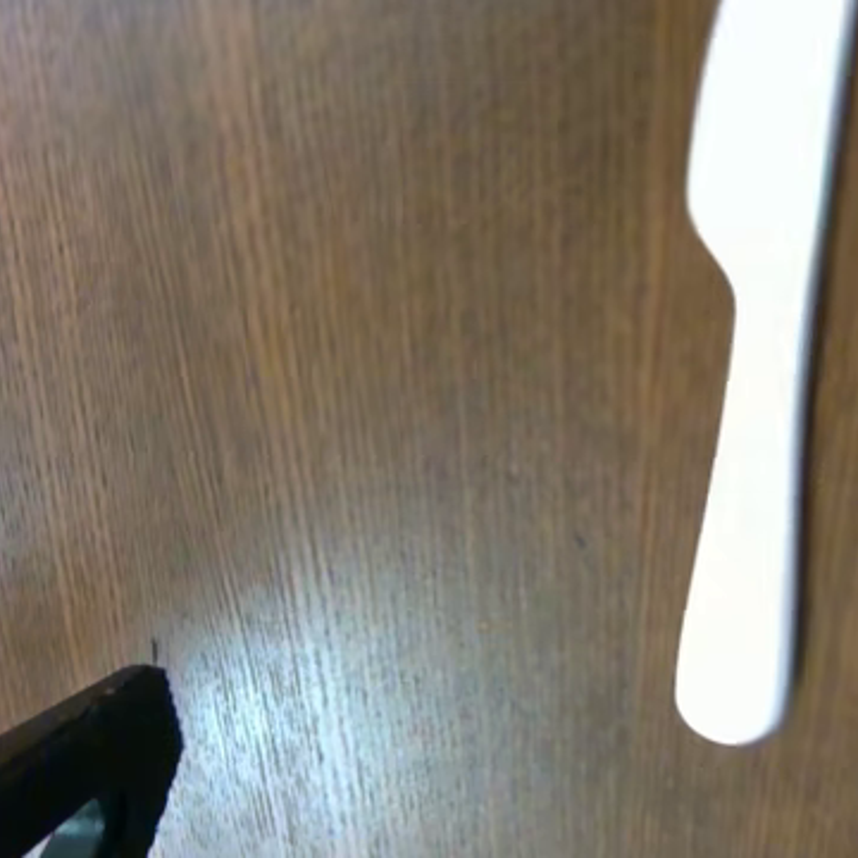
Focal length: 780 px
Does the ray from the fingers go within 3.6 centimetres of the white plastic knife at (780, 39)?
nope
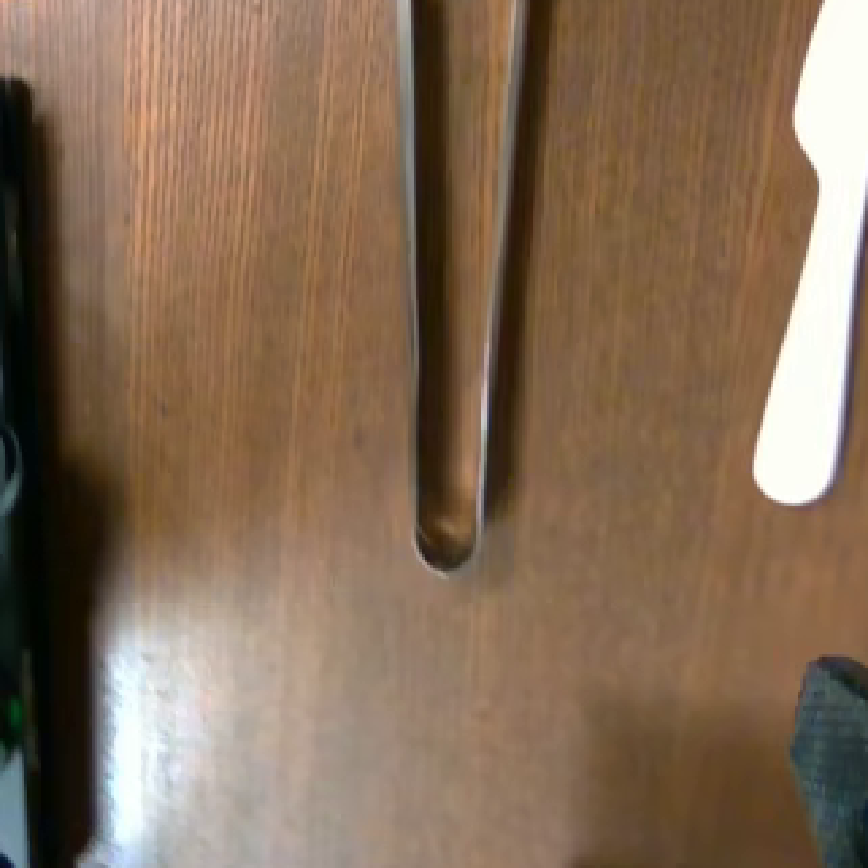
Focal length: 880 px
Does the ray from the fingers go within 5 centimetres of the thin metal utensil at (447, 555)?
nope
